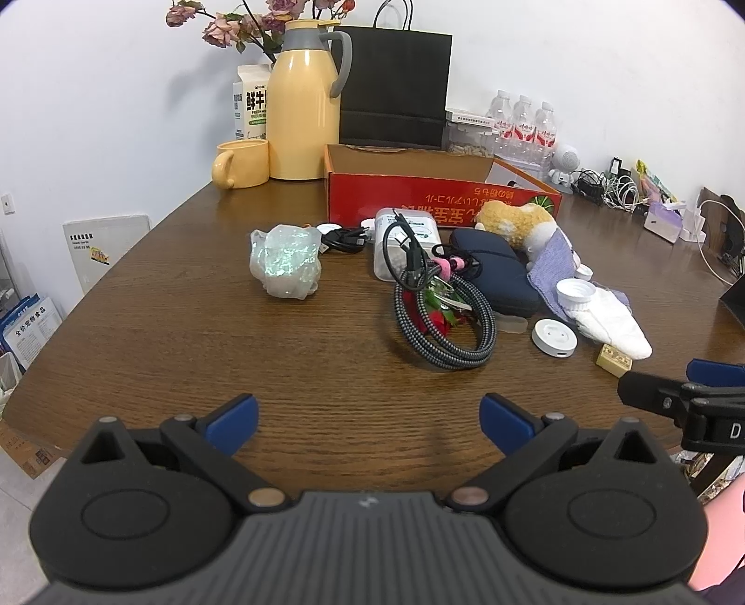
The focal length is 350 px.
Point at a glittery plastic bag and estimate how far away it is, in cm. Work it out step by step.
Position in the image: (285, 263)
Edges: (249, 261), (320, 262)
Size in pixels = √((320 - 249)² + (262 - 261)²) = 71 px
True size ≈ 5.7 cm
Depth = focal length · true size / size in pixels = 350 · 5.7 / 71 = 28.1 cm
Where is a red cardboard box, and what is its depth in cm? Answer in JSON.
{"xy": [366, 179], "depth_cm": 38.5}
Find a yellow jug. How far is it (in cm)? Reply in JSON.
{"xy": [303, 87], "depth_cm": 50.3}
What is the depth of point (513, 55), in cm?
64.9
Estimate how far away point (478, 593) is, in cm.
3.6
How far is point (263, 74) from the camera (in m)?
0.565
